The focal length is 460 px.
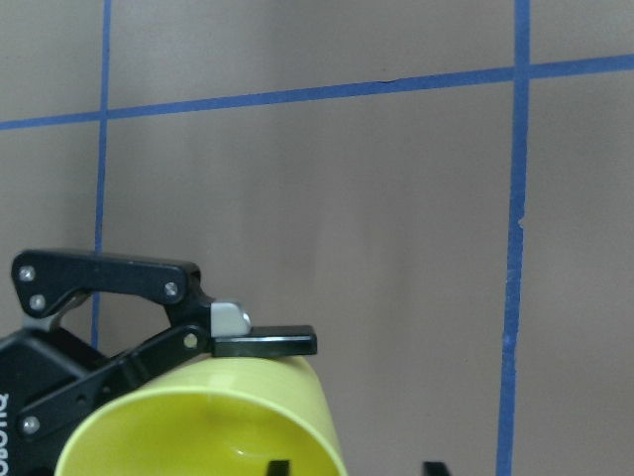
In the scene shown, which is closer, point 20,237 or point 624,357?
point 624,357

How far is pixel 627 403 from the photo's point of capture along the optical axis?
0.944 ft

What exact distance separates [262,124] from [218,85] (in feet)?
0.198

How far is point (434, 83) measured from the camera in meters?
0.338

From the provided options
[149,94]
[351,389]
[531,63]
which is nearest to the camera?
[531,63]

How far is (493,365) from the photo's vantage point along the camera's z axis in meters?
0.319

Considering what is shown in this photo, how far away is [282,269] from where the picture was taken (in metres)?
0.385

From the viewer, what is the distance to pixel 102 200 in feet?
1.535

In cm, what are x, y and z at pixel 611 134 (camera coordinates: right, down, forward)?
(19.0, -6.6, 29.3)

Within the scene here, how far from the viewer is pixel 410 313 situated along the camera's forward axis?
342 mm

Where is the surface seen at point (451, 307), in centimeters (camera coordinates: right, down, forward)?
(9.7, 5.2, 33.1)

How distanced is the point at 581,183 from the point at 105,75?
446 millimetres

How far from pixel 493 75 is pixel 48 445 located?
13.07 inches

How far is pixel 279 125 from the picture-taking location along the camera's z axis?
388 mm

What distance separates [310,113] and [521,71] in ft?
0.524

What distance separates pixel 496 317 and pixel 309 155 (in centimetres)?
19.0

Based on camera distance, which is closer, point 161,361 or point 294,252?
point 161,361

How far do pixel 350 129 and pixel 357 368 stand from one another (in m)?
0.188

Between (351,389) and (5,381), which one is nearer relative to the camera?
(5,381)

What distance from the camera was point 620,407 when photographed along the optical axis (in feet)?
0.948

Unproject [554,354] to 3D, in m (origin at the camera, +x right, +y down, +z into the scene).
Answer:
(0.158, 0.079, 0.304)

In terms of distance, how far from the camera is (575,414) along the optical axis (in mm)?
299

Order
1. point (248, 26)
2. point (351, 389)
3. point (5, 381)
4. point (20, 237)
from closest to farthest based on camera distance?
point (5, 381) < point (351, 389) < point (248, 26) < point (20, 237)
